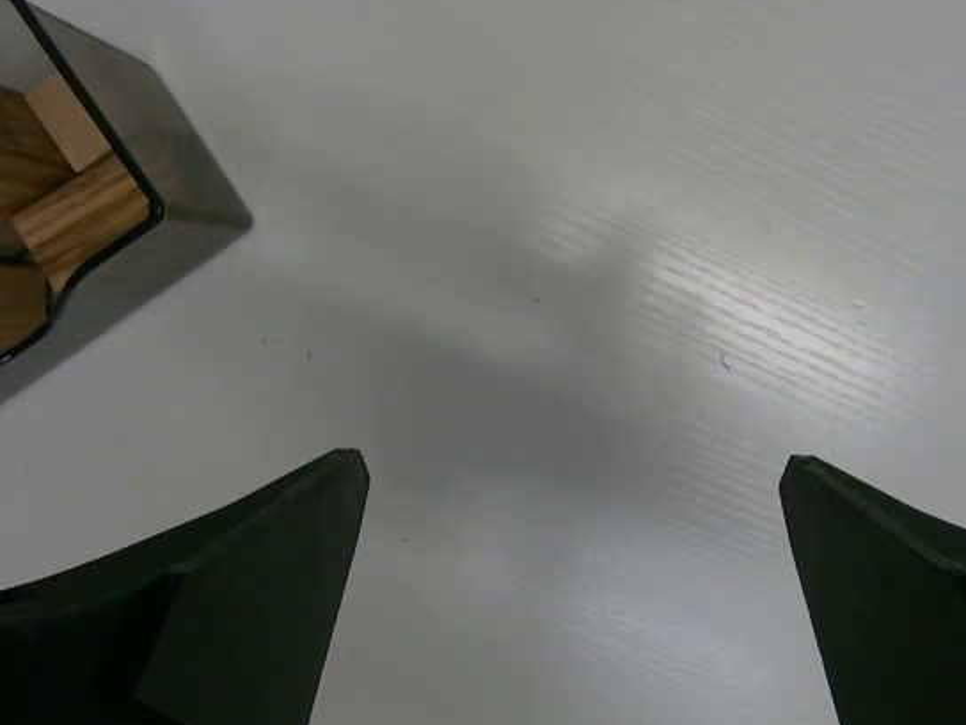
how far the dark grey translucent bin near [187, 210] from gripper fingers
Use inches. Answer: 6.5 inches
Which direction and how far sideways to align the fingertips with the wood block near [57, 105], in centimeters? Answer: 17.2 centimeters to the left
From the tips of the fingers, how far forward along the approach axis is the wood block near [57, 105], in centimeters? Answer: 14.1 centimeters
